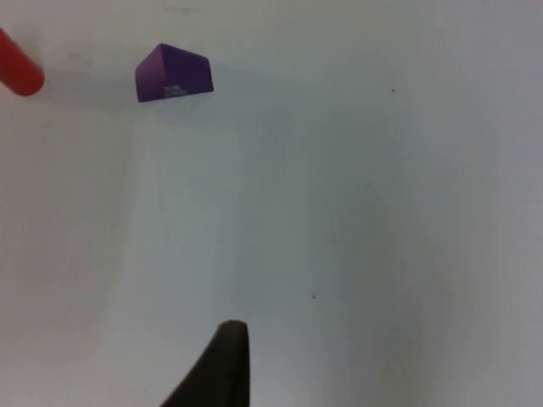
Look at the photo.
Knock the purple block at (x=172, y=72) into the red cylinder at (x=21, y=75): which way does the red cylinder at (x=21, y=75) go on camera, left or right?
Left
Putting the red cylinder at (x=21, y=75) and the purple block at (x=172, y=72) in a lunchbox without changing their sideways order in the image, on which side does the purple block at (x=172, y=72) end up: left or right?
Right
